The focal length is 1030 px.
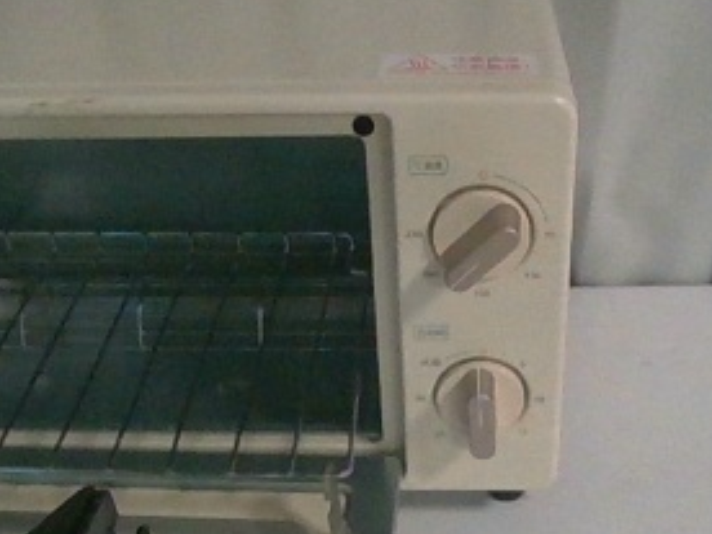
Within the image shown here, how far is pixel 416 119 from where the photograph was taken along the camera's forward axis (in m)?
0.326

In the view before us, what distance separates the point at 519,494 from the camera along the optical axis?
1.420 ft

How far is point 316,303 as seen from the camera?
52.2 cm

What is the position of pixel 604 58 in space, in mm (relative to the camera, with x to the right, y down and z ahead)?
(123, -103, 501)

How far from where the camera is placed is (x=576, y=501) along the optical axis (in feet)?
1.433

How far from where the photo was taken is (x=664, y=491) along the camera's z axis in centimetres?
44.0

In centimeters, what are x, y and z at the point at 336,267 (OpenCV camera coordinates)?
(-1.0, 0.0, 54.8)

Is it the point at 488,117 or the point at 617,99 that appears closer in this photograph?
the point at 488,117

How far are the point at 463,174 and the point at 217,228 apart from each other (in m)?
0.232

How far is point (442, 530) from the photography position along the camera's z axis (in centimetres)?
42.5

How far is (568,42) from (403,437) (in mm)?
224

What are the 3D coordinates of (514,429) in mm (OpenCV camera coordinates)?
(60, 61, 383)

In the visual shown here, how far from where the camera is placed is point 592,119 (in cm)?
52.1

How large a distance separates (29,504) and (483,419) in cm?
19.8

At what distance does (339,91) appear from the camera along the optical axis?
0.335 metres

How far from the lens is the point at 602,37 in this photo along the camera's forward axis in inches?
19.49

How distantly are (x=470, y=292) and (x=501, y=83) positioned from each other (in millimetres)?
72

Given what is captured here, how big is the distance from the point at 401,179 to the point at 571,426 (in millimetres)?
198

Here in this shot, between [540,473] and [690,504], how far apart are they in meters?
0.085

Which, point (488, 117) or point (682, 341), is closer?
point (488, 117)
